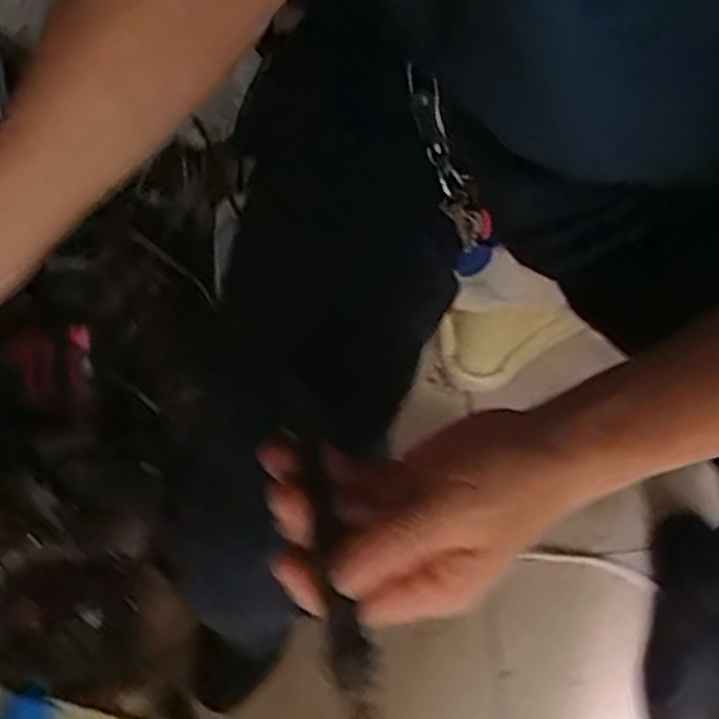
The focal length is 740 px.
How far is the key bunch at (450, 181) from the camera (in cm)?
52.5
